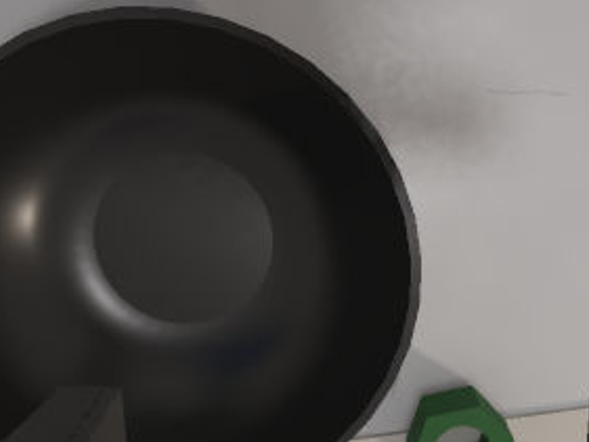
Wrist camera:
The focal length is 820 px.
<question>Looking at this photo, is the point at 208,28 farther from the camera than the point at 518,42? Write 1 for yes and 0 for no.</question>
<answer>0</answer>
<question>Camera-to-point at 93,288 range? Roughly is fine.</question>
<answer>11 inches</answer>
<question>need distance the point at 93,288 to the point at 286,332
Roughly is fine.</question>
<answer>3 inches</answer>
<question>What's the depth of the point at 269,260 in this frame? Roughly is fine.</question>
<answer>11 inches</answer>
<question>How far does the camera sit from the point at 286,332? Roughly is fine.</question>
<answer>11 inches</answer>
